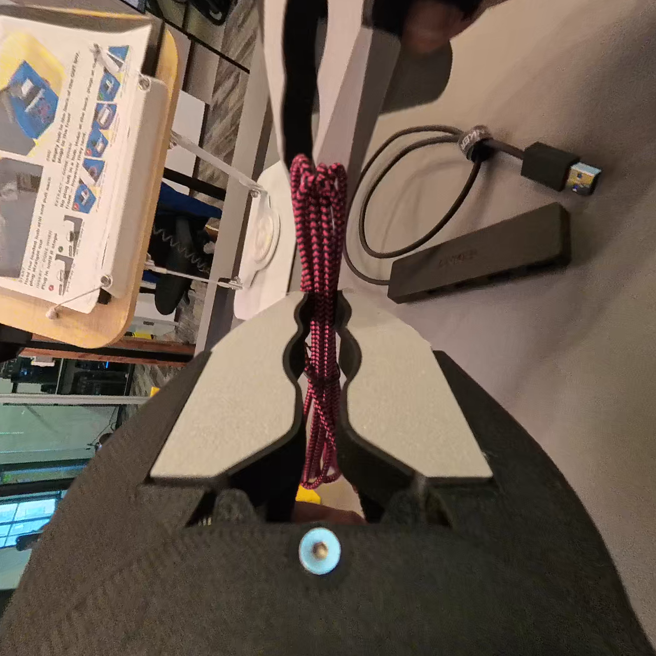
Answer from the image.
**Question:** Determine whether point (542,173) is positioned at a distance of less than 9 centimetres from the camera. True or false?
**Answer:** false

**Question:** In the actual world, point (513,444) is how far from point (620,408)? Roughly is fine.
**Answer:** 11 centimetres

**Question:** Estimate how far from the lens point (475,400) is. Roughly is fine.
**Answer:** 8 centimetres

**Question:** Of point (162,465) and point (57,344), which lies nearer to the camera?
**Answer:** point (162,465)

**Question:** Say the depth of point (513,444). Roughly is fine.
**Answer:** 7 centimetres

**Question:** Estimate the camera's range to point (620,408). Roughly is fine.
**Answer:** 14 centimetres

